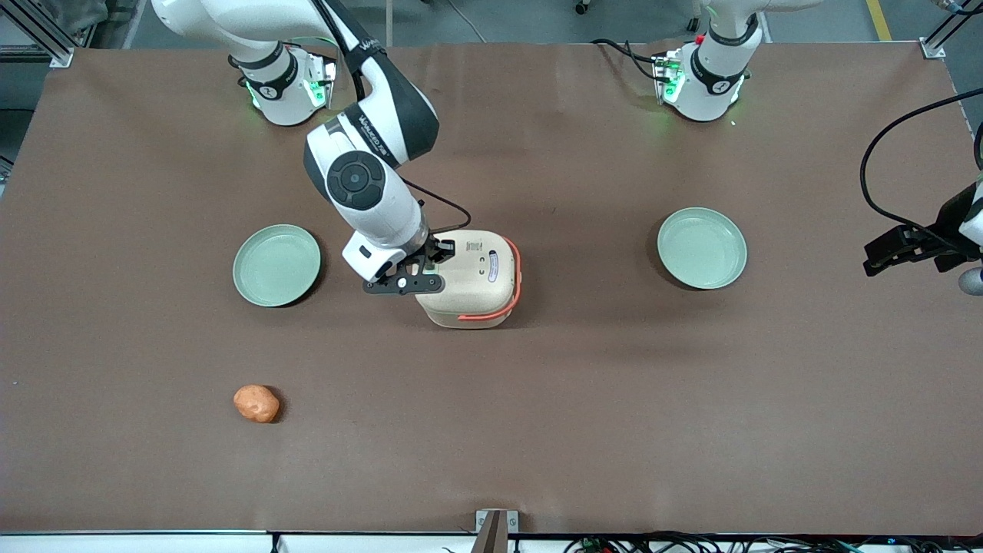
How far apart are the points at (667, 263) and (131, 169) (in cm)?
131.5
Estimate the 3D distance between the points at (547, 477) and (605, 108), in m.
0.896
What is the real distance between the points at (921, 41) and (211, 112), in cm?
189.3
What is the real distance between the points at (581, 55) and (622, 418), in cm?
93.7
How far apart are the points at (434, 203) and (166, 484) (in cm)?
80.1
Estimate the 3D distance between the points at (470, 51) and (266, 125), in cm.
56.6
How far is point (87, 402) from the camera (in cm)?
105.4
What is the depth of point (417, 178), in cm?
123.4
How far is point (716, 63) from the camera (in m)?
1.123
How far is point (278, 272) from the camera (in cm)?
114.9
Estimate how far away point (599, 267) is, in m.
1.142
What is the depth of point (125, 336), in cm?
110.7
